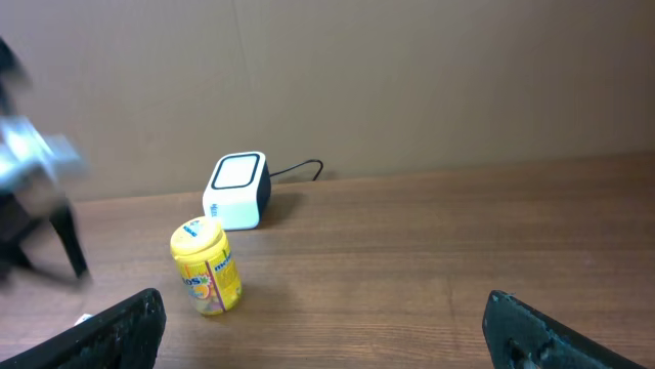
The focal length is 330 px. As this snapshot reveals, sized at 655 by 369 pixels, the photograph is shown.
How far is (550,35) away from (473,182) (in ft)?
0.817

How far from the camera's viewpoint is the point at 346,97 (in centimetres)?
58.6

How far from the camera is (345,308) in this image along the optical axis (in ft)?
1.125

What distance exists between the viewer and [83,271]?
287 millimetres

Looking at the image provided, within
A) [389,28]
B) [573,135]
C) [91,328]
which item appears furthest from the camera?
[573,135]

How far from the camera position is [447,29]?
0.516 meters

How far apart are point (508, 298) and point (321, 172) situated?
577 millimetres

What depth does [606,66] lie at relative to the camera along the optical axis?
50.8cm

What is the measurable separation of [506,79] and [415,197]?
0.244m

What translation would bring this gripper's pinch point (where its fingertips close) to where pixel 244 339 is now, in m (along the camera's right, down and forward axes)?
(-0.079, 0.119, 0.231)

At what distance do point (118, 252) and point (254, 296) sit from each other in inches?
11.06

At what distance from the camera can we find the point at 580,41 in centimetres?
49.8

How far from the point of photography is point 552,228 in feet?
1.340

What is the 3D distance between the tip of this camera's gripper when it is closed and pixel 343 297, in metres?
0.275

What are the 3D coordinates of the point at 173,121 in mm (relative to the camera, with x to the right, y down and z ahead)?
(-296, -122, 650)

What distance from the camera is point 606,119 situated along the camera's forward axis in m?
0.542

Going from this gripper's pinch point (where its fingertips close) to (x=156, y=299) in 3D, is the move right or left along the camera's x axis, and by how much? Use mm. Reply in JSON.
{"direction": "left", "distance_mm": 47}

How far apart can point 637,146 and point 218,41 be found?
73.4 cm

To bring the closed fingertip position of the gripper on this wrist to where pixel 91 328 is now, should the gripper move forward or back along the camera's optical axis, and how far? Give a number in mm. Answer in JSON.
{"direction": "back", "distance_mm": 26}

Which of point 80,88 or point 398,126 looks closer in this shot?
point 398,126

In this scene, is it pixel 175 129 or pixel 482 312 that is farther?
pixel 175 129

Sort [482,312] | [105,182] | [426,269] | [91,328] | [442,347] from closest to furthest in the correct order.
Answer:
[91,328] < [442,347] < [482,312] < [426,269] < [105,182]

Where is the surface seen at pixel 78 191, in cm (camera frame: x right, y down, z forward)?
(-56.4, 1.7, 75.5)

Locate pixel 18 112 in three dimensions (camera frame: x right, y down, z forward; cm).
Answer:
(-63.5, -14.8, 68.4)

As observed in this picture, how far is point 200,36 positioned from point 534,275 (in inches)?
23.76

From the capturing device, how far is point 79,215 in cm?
67.5

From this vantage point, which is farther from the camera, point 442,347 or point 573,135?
point 573,135
